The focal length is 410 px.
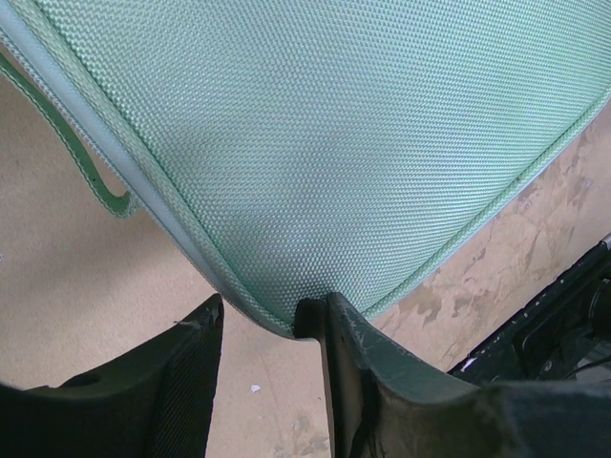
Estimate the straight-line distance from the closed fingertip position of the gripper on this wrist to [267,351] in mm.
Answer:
114

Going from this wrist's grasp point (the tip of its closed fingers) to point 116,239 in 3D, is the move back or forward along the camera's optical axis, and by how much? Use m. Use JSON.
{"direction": "forward", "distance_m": 0.054}

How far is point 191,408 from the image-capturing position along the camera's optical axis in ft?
0.322

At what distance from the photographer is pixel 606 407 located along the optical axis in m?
0.033

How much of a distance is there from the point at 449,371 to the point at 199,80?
0.295 metres

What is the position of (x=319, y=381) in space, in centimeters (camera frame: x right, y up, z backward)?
(0.9, -10.1, -27.0)

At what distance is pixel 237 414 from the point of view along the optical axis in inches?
9.81

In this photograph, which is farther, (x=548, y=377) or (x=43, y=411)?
(x=548, y=377)

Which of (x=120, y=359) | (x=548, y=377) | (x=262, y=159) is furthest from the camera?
(x=548, y=377)

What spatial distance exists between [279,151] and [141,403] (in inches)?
3.23

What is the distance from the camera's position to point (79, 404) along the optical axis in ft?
0.161

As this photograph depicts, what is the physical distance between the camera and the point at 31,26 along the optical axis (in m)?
0.094

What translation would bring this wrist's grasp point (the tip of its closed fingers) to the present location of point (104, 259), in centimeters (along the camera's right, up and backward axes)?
(-9.0, 1.2, -5.3)

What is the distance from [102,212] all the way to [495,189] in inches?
7.07

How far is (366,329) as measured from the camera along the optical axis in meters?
0.108

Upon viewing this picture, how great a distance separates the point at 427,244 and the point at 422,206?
1.6 cm

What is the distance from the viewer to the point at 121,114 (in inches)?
4.20

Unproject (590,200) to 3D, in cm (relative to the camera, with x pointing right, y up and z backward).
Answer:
(24.6, 2.4, -35.4)

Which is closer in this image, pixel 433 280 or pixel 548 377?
pixel 433 280

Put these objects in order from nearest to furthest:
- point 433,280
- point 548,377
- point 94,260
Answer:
point 94,260, point 433,280, point 548,377

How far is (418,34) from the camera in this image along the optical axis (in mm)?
140

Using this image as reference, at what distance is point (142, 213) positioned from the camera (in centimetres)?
20.5

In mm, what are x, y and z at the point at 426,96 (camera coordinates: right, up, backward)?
(43, 47, -147)

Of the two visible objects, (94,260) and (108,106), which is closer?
(108,106)

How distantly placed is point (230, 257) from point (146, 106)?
0.161 ft

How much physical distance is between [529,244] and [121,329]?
0.996 ft

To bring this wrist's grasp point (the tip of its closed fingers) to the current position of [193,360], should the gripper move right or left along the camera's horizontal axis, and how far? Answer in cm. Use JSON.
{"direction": "left", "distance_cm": 1.8}
